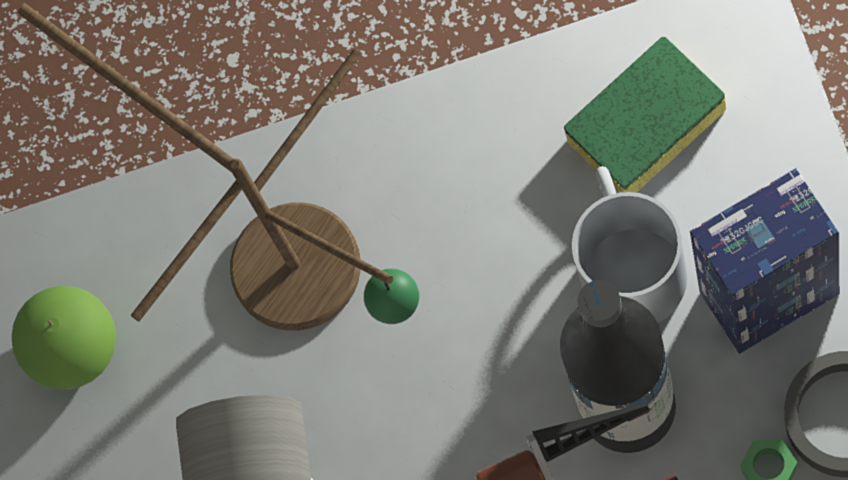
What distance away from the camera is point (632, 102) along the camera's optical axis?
2.442 meters

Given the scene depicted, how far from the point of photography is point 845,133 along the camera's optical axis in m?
3.395

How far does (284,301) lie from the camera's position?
2452 millimetres

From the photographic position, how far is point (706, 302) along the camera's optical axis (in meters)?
2.414

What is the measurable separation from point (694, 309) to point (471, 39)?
1122mm

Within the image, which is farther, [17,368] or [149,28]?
[149,28]

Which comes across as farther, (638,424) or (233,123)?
(233,123)

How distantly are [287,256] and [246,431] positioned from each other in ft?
1.286

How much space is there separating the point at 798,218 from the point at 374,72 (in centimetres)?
129.4

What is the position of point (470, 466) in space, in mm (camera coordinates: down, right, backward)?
(181, 37, -2404)

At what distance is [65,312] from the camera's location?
2408 millimetres

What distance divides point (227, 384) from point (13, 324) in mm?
180

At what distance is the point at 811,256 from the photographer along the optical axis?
89.30 inches

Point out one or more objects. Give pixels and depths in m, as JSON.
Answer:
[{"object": "sponge", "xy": [646, 116], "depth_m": 2.437}, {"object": "mug", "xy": [632, 248], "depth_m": 2.437}]

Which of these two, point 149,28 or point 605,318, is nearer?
point 605,318

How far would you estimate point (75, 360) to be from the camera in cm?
240.6

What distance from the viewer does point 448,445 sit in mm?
2412

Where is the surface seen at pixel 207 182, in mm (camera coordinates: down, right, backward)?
(-48, -180, -2508)
